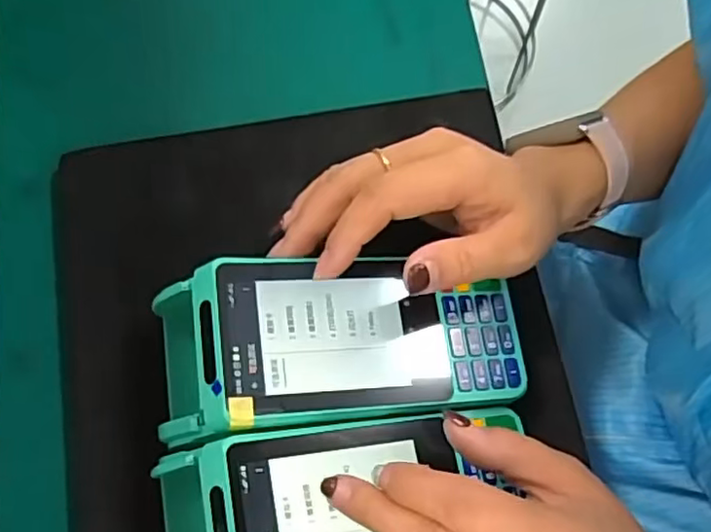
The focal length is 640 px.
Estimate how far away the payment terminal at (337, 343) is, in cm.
29.8
